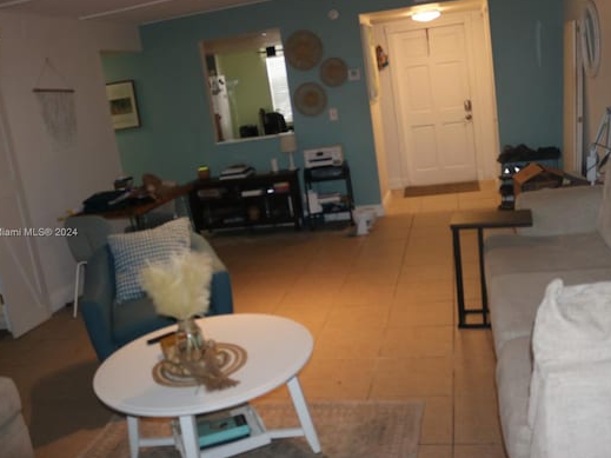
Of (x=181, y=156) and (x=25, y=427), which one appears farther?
(x=181, y=156)

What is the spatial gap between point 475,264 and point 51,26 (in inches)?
160

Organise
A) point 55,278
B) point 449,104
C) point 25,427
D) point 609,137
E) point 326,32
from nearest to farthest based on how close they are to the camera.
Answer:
1. point 25,427
2. point 609,137
3. point 55,278
4. point 326,32
5. point 449,104

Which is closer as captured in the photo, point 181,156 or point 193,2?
point 193,2

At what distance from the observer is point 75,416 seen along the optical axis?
315cm

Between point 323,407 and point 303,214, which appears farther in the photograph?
point 303,214

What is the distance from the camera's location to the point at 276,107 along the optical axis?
8.57m

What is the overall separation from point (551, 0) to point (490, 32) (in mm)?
609

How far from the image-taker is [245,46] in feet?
26.8

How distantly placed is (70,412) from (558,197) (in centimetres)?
296

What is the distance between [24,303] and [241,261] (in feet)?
6.23

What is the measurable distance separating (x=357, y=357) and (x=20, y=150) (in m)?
3.16

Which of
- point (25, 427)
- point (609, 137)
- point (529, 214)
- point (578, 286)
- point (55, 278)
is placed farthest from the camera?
point (55, 278)

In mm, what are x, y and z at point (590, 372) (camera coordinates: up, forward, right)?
(-352, 1507, 697)

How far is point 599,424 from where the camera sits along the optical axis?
5.04ft

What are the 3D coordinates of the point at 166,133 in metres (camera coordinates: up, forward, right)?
(1.10, 7.08, -1.60)

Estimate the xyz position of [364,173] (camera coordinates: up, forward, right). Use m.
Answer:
(0.60, 6.70, 0.64)

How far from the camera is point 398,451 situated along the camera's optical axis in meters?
2.47

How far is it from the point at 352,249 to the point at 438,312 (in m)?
1.85

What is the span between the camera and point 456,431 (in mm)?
2563

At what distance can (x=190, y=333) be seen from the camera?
2.35 m

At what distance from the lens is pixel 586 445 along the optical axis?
1.56m

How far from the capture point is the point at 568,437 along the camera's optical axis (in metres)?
1.56
